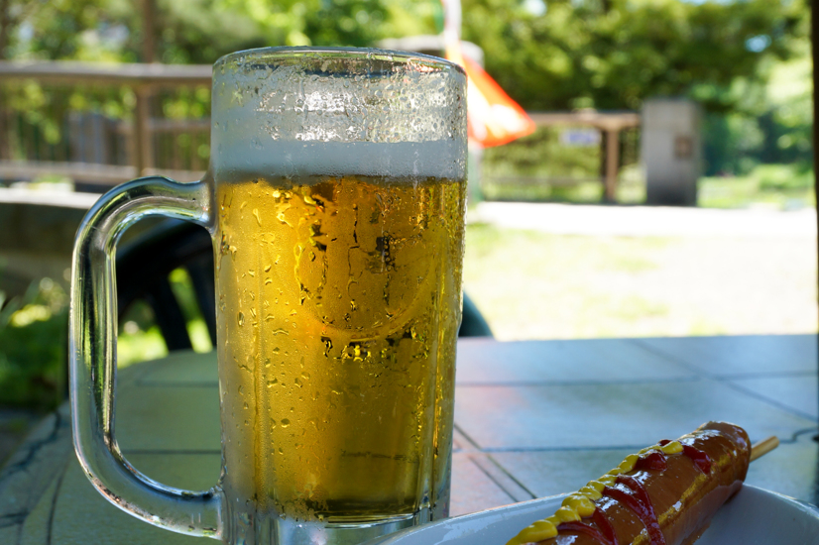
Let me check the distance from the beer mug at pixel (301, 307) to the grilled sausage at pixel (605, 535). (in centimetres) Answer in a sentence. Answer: distance from the beer mug at pixel (301, 307) to the grilled sausage at pixel (605, 535) is roughly 11.4cm
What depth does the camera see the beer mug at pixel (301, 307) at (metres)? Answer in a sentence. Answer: The beer mug at pixel (301, 307) is at a depth of 0.429m.
